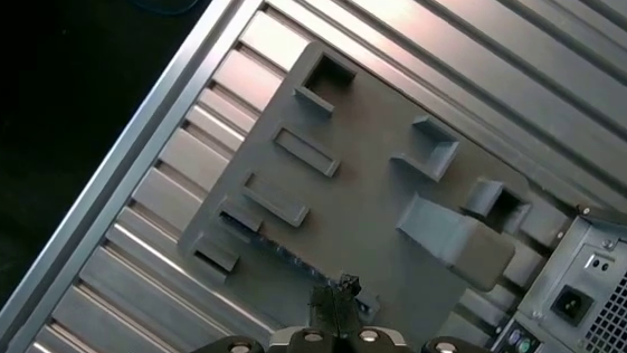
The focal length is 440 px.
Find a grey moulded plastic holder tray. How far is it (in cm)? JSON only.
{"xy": [309, 204], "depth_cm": 36.0}
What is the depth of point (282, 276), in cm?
36.0
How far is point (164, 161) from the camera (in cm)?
37.0
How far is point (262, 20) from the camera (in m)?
0.374
